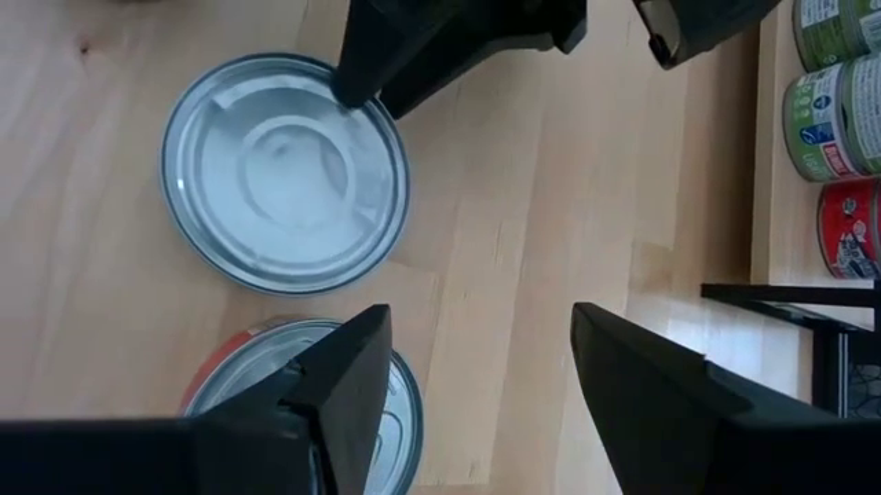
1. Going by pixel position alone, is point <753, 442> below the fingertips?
yes
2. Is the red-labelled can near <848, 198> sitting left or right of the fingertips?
right
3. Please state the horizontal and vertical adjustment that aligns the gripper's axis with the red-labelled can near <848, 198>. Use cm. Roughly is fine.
30 centimetres right; 3 centimetres down
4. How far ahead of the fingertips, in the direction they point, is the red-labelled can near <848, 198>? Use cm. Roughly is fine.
23 centimetres
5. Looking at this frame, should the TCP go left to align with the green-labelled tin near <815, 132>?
no
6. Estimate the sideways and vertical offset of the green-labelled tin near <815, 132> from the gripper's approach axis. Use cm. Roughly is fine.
25 centimetres right; 2 centimetres up
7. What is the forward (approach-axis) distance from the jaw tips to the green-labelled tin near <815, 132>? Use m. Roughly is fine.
0.22 metres
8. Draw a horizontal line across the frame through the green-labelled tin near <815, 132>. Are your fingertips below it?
yes
